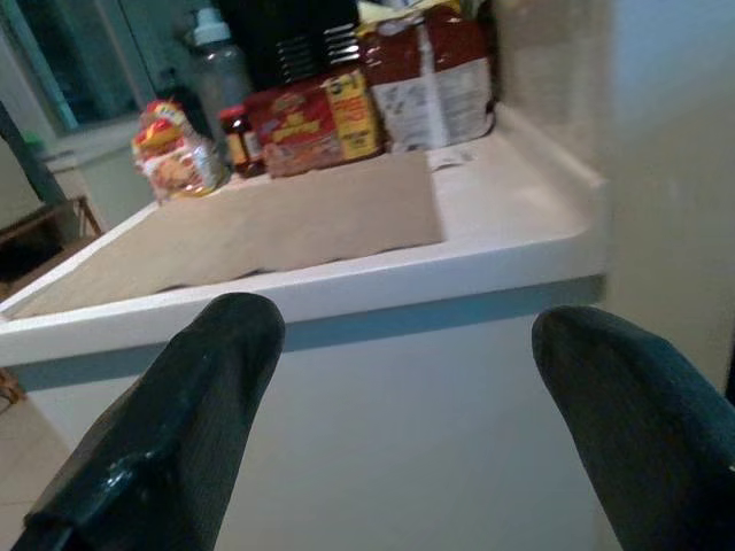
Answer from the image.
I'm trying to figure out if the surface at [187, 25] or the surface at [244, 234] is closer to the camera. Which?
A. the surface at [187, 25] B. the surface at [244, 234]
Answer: B
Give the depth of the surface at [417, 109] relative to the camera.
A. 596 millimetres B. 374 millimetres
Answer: A
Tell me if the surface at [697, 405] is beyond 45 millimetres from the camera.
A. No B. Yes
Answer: B
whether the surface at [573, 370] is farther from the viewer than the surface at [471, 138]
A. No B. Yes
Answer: A
